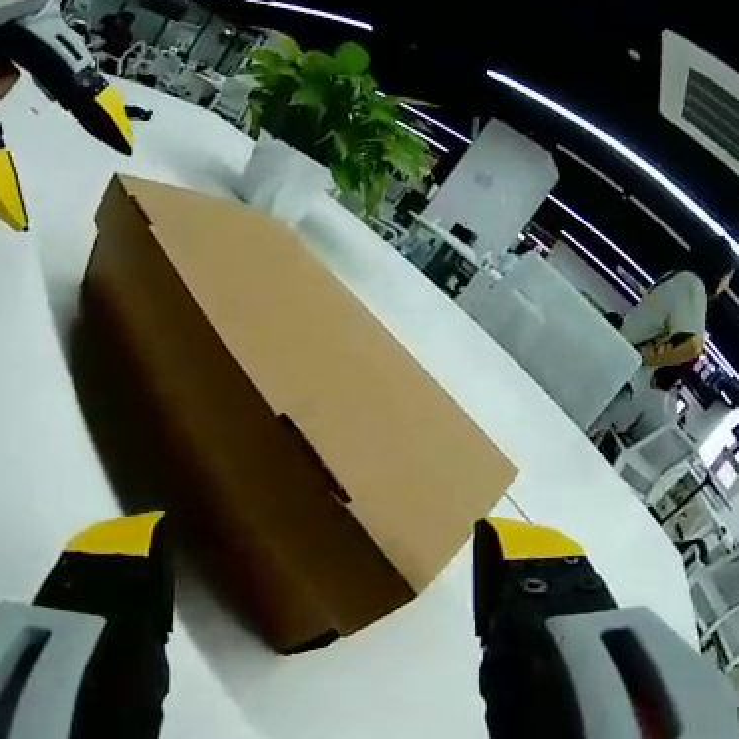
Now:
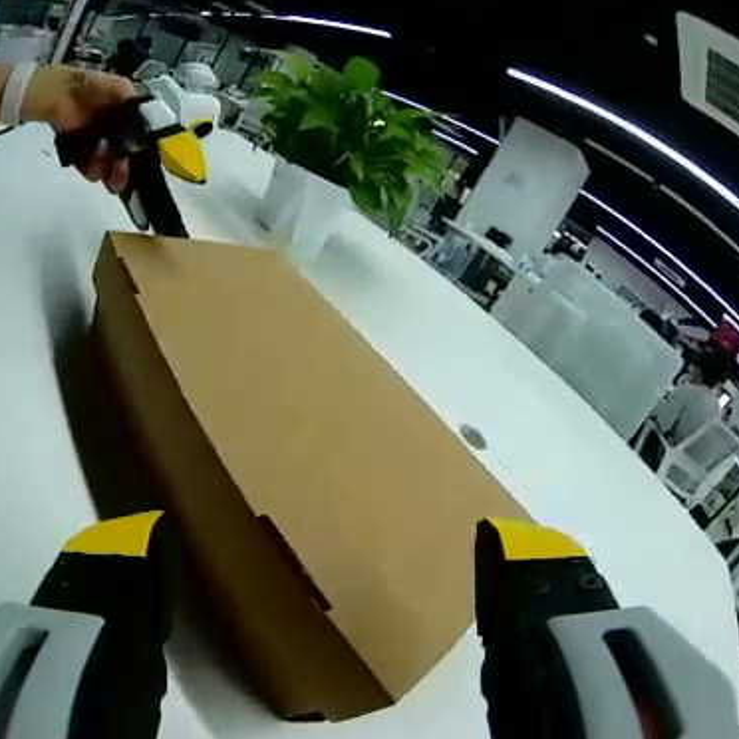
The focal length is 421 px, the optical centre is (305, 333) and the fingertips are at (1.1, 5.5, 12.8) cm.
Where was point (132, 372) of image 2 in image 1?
[141, 307]
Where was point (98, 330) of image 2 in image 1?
[97, 273]
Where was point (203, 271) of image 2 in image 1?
[211, 219]
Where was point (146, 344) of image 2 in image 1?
[161, 275]
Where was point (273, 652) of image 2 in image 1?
[280, 579]
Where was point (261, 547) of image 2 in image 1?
[280, 448]
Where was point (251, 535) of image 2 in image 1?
[269, 445]
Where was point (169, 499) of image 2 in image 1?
[182, 448]
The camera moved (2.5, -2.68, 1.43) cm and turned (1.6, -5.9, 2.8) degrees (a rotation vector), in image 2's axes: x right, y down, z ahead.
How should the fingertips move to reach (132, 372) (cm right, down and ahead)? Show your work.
Match in image 1: (141, 307)
Lens distortion: small
With the camera's turn undone = (141, 307) rotated by (-1.6, 5.9, -2.8) degrees = (189, 326)
Parallax in x = 189 − 132 = 57 px
Pixels from centre = 189 − 305 = -116 px
Depth = (focal length × move right − pixels from centre × move ahead) ÷ parallax = (421 × 2.5 − (-116) × 1.43) ÷ 57 = (1052.5 − (-165.88)) ÷ 57 = 1218.38 ÷ 57 = 21.4 cm
Right of the camera ≈ -9.4 cm
Down from the camera ≈ 2.1 cm
Offset = (right, down, depth) − fingertips = (-9.4, 2.1, 21.4) − (1.1, 5.5, 12.8) = (-10.5, -3.4, 8.6) cm
Would closing now pinch that exact spot? no
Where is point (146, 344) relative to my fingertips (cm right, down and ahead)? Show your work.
Match in image 1: (161, 275)
Lens distortion: small
With the camera's turn undone = (161, 275) rotated by (-1.6, 5.9, -2.8) degrees = (206, 294)
Parallax in x = 206 − 146 = 60 px
Pixels from centre = 206 − 305 = -99 px
Depth = (focal length × move right − pixels from centre × move ahead) ÷ parallax = (421 × 2.5 − (-99) × 1.43) ÷ 60 = (1052.5 − (-141.57)) ÷ 60 = 1194.07 ÷ 60 = 19.9 cm
Right of the camera ≈ -7.9 cm
Down from the camera ≈ 0.6 cm
Offset = (right, down, depth) − fingertips = (-7.9, 0.6, 19.9) − (1.1, 5.5, 12.8) = (-9.0, -4.9, 7.1) cm
Would closing now pinch that exact spot? no
